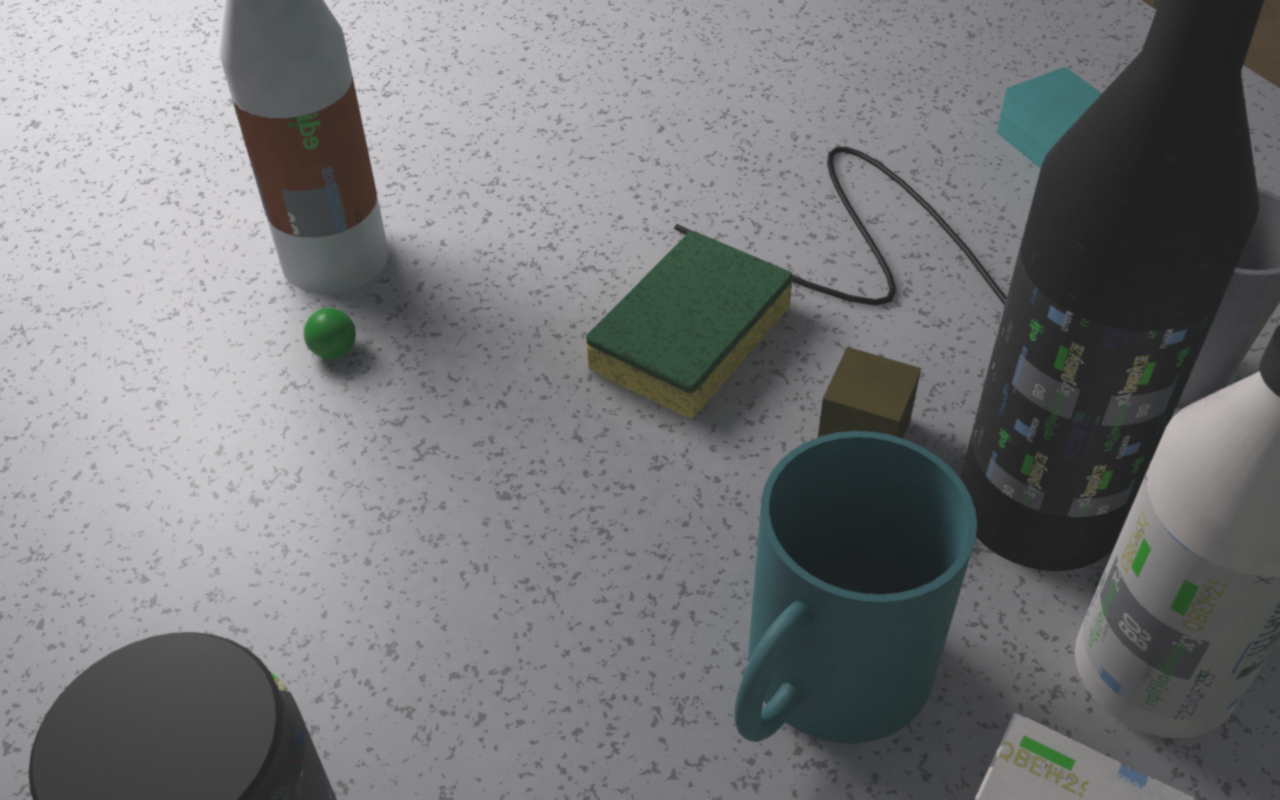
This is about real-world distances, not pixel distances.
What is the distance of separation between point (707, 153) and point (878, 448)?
1.103 ft

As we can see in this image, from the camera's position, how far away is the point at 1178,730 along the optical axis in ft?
1.709

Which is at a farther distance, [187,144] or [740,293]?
[187,144]

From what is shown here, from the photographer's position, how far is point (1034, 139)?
0.772 metres

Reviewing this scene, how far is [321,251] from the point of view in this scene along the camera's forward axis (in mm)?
690

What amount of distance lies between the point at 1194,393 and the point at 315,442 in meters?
0.431

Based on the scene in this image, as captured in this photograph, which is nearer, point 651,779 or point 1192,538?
point 1192,538

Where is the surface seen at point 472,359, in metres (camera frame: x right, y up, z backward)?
(-0.087, 0.021, -0.676)

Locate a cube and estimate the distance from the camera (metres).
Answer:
[869,395], 0.605 metres

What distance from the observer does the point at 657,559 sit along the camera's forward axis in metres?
0.589

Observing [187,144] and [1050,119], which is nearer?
[1050,119]

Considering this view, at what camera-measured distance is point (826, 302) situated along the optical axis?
70.1cm

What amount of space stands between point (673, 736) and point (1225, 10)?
0.332 m

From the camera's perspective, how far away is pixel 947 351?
0.675 metres

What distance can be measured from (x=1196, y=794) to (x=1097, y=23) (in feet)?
1.841

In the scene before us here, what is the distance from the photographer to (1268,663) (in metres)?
0.548

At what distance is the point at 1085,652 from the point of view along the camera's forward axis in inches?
21.16

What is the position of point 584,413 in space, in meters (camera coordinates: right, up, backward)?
(-0.028, -0.007, -0.650)
